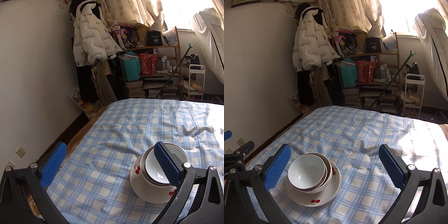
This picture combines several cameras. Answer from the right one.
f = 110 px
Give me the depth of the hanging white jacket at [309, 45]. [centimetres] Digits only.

81.7

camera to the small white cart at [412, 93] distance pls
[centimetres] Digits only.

80.2

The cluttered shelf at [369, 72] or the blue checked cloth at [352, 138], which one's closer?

blue checked cloth

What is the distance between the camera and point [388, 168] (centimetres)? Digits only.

7.9

